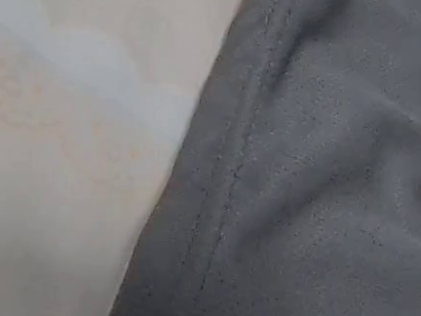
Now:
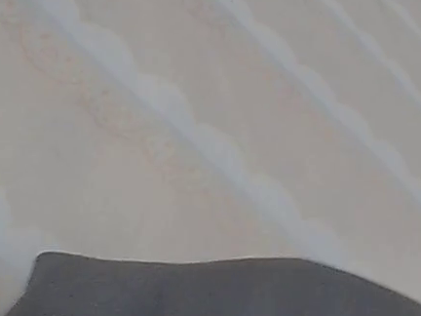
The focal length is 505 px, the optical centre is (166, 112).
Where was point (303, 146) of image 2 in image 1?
out of view
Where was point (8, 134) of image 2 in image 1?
out of view
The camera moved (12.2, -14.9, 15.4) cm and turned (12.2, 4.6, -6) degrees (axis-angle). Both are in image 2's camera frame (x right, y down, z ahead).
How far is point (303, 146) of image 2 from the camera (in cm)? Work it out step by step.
Match in image 1: out of view, so can't triangulate
Depth ≈ 21.5 cm
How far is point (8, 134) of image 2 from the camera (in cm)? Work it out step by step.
Match in image 1: out of view, so can't triangulate
Depth ≈ 14.6 cm
